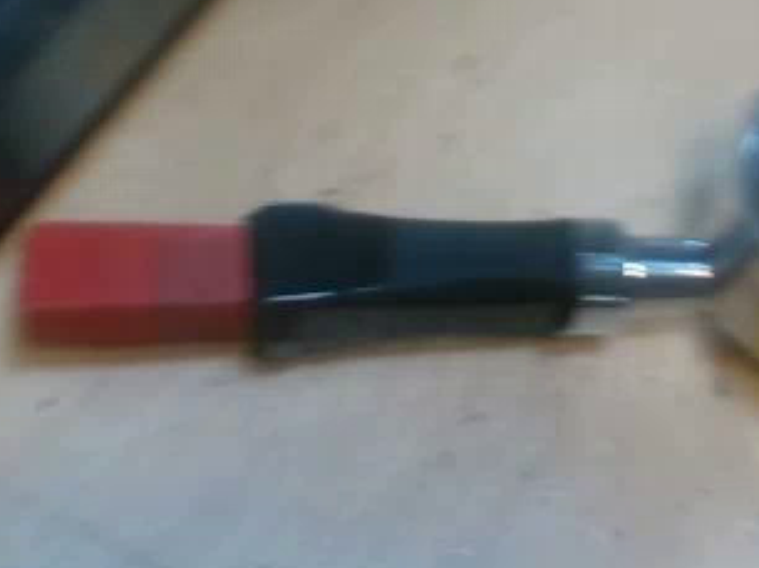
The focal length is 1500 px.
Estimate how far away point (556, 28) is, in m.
0.38
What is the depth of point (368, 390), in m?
0.33
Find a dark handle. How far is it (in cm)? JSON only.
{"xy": [343, 279], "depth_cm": 30.8}
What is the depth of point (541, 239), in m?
0.32
